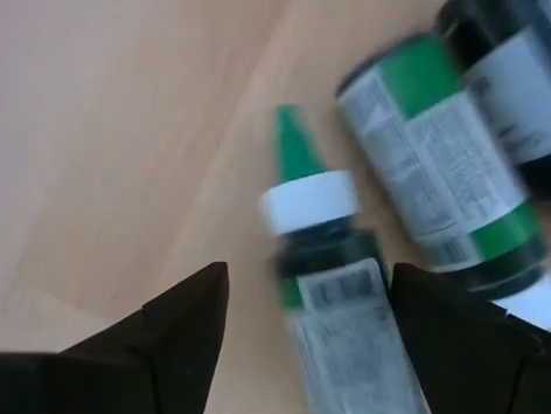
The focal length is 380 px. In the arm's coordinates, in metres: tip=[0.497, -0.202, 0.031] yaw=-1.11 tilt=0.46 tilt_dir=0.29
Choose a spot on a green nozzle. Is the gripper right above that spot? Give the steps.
Green nozzle: pixel (300, 164)
Where the gripper would land: (309, 280)
Offset right in the image ~ -0.002 m
Offset up in the image ~ 0.034 m
Image right, in the arm's axes = (cos(yaw), sin(yaw)) = (cos(-1.11), sin(-1.11)) = (0.445, -0.896)
Image up, in the arm's axes = (-sin(yaw), cos(yaw)) = (0.896, 0.445)
Move = offset right * image right + offset up * image up = -0.002 * (0.445, -0.896) + 0.034 * (0.896, 0.445) = (0.030, 0.017) m
Target = tip + move = (0.497, -0.202) + (0.030, 0.017) = (0.527, -0.185) m
Length of the move = sqrt(0.030**2 + 0.017**2) = 0.034 m
Lined up (within 0.02 m)? 0.034 >= 0.02, so no
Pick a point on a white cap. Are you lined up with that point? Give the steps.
White cap: pixel (311, 200)
Where the gripper would land: (309, 280)
Offset right in the image ~ 0.001 m
Offset up in the image ~ 0.022 m
Image right, in the arm's axes = (cos(yaw), sin(yaw)) = (cos(-1.11), sin(-1.11)) = (0.445, -0.896)
Image up, in the arm's axes = (-sin(yaw), cos(yaw)) = (0.896, 0.445)
Move = offset right * image right + offset up * image up = 0.001 * (0.445, -0.896) + 0.022 * (0.896, 0.445) = (0.020, 0.009) m
Target = tip + move = (0.497, -0.202) + (0.020, 0.009) = (0.517, -0.193) m
Length of the move = sqrt(0.020**2 + 0.009**2) = 0.022 m
Lined up (within 0.02 m)? 0.022 >= 0.02, so no
